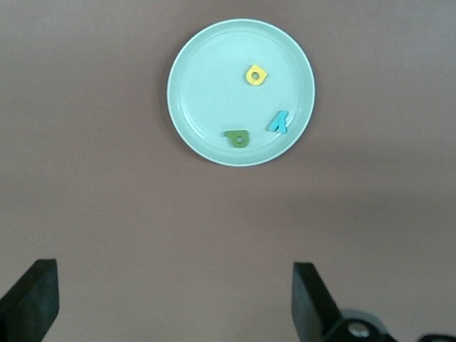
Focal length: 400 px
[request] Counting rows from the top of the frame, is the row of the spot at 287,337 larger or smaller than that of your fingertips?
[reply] larger
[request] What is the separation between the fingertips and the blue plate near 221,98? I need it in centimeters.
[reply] 40.7 centimeters
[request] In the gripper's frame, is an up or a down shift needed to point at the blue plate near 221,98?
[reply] up
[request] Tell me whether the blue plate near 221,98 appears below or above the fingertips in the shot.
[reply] above
